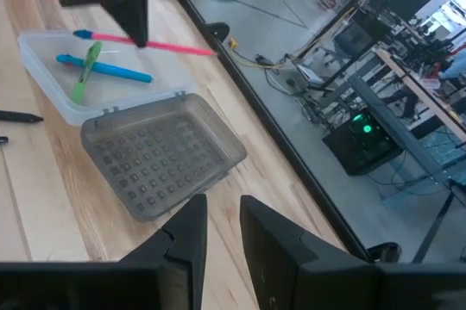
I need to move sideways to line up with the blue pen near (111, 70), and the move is 14 centimetres left.
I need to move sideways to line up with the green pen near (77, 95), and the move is 16 centimetres left.
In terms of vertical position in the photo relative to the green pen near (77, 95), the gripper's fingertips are further down.
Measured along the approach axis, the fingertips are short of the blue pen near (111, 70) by 32 centimetres.
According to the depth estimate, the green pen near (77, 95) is 35 centimetres from the camera.
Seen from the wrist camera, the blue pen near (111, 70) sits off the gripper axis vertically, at 3 centimetres up.
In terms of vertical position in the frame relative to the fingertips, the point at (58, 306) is further down.
